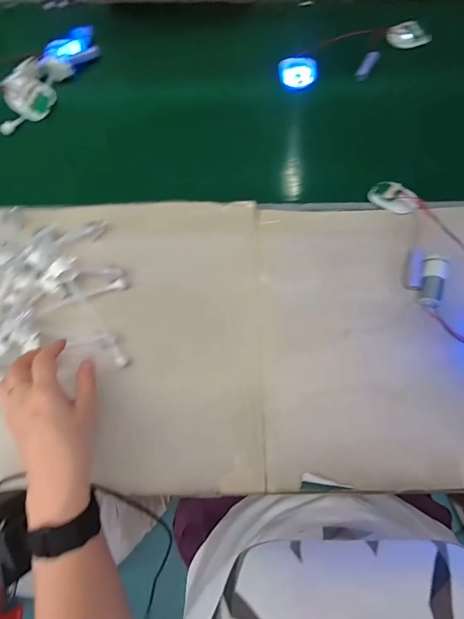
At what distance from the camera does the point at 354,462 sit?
1.279ft

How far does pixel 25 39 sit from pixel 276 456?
993 mm

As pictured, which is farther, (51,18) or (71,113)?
(51,18)

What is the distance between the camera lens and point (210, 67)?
68.0cm

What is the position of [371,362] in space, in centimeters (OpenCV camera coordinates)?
(16.7, 6.3, 42.1)

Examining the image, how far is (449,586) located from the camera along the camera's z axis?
199 millimetres

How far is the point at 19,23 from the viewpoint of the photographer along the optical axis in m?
0.763

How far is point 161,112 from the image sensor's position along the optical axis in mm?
711

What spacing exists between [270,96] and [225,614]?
77.0 cm

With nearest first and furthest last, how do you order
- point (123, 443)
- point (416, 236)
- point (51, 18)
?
point (123, 443), point (416, 236), point (51, 18)

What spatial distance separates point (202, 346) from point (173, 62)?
569mm

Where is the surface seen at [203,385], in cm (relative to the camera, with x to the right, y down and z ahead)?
(-3.5, 9.4, 44.0)

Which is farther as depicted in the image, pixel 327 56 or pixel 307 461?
pixel 327 56

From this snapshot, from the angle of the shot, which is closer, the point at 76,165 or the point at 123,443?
the point at 123,443

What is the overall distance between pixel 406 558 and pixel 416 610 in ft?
0.111

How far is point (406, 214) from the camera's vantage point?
44.8 cm

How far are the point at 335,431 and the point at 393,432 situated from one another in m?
0.063

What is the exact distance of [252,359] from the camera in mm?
448

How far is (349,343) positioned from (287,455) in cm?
15.1

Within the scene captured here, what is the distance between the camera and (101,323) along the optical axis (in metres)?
0.412

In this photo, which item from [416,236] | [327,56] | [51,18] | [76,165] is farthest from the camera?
[51,18]

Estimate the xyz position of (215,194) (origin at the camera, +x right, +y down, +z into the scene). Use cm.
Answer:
(-3.6, -25.2, 77.5)

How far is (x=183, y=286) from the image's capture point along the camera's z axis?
45.4 cm
